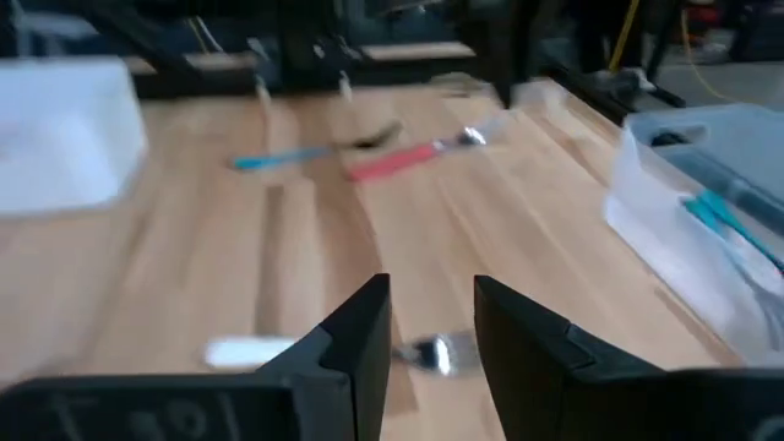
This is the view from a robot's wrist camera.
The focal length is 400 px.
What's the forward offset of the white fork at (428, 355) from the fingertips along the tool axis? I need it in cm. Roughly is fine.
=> 9 centimetres more.
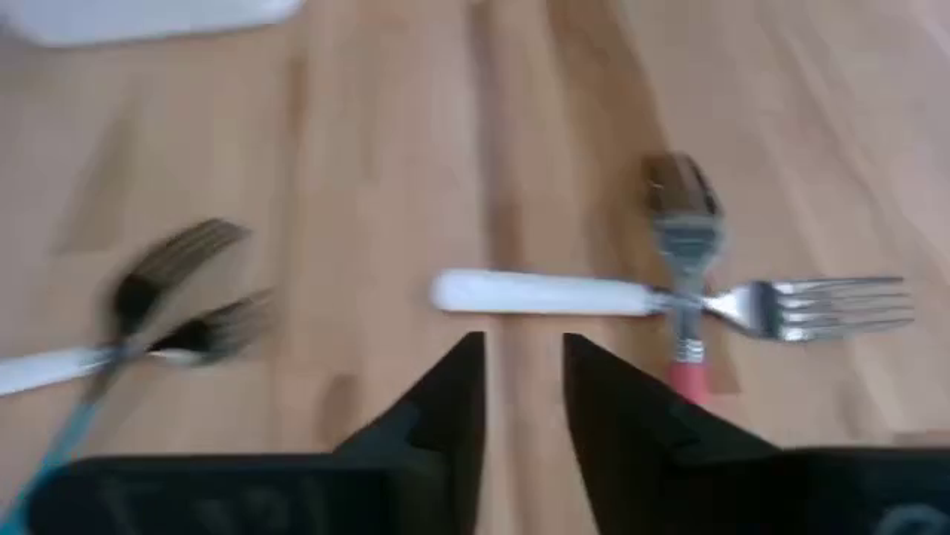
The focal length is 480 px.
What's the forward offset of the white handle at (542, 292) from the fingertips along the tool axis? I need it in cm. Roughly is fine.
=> 8 centimetres more.
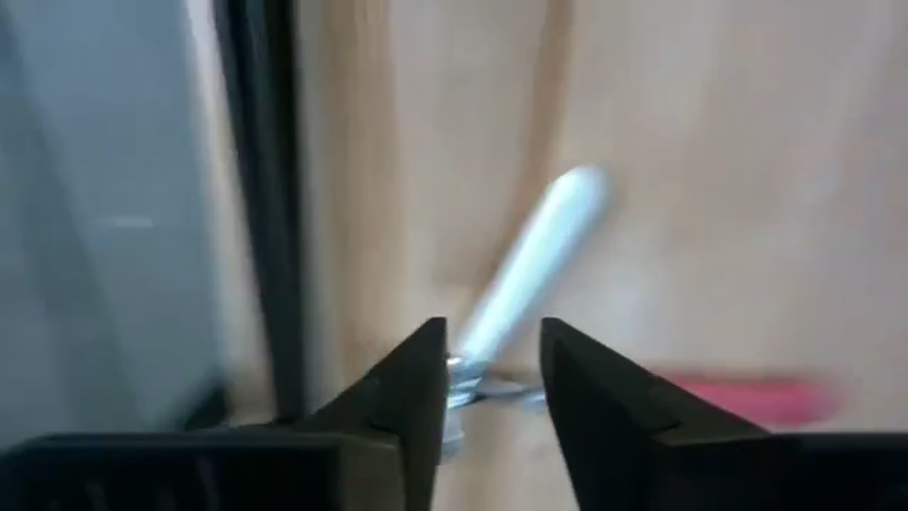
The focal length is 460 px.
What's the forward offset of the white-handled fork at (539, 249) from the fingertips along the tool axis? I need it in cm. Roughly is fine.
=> 6 centimetres more.
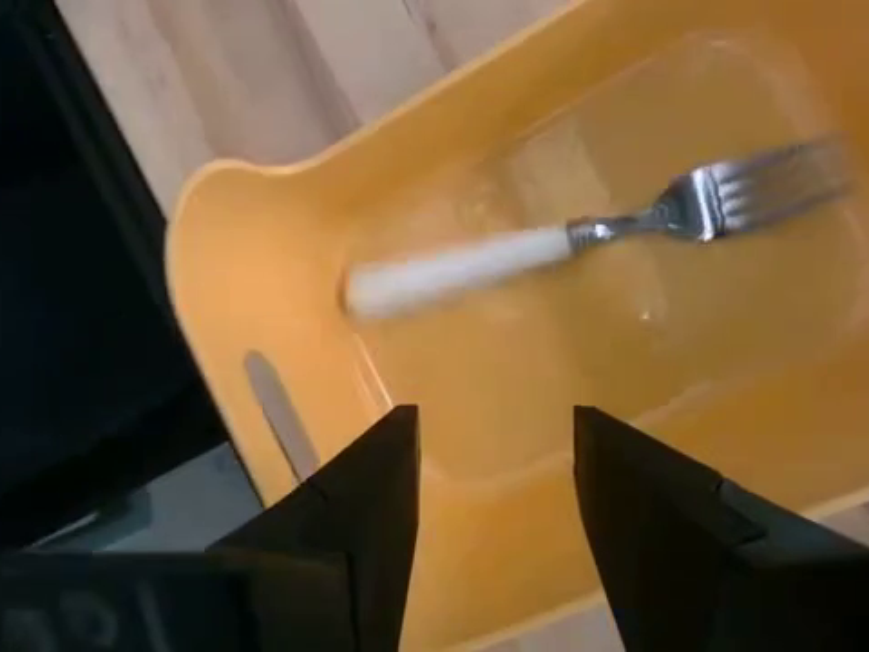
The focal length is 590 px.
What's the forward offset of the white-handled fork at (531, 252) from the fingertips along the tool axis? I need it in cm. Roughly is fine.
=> 10 centimetres more.
